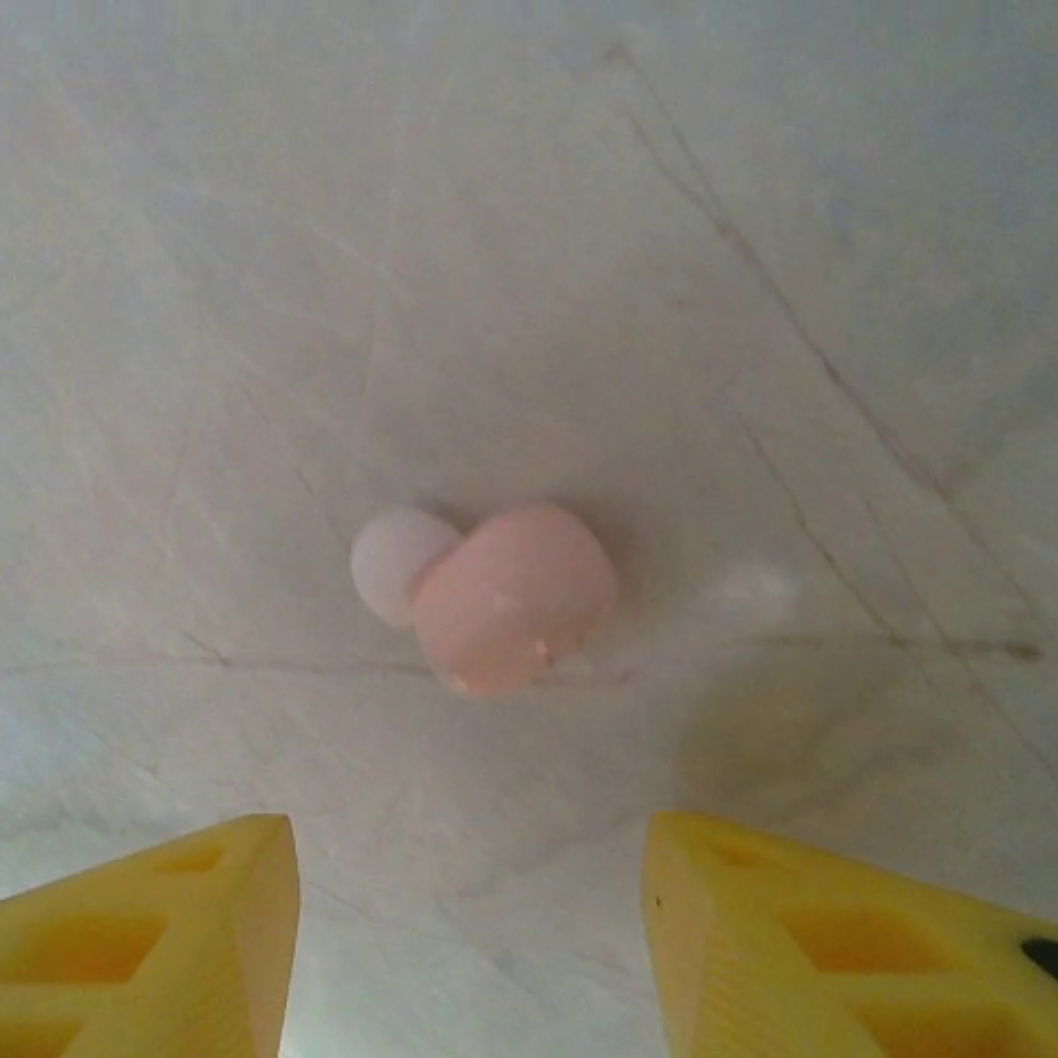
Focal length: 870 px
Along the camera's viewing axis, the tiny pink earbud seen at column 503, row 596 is 8 centimetres out.
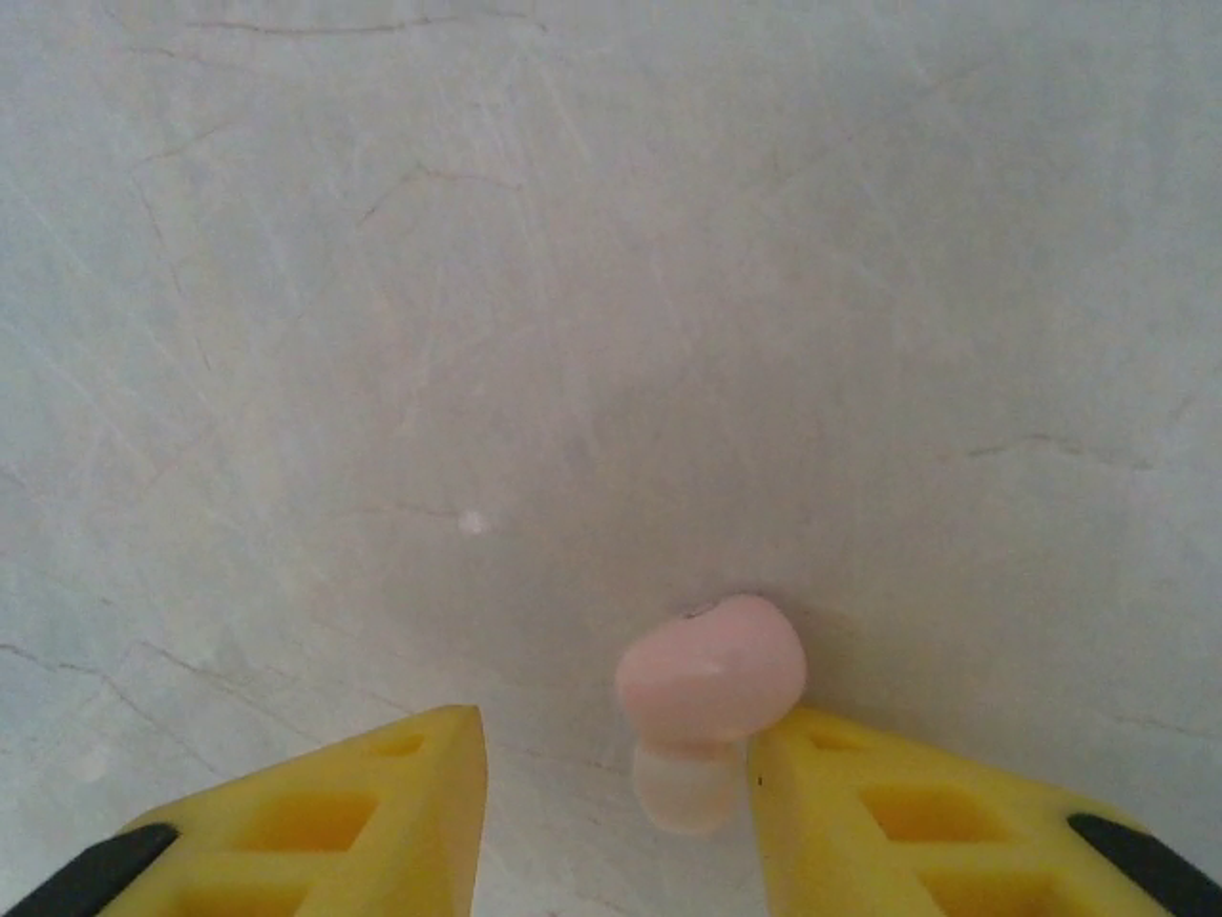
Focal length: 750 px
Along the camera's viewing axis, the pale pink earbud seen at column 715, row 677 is 8 centimetres out.
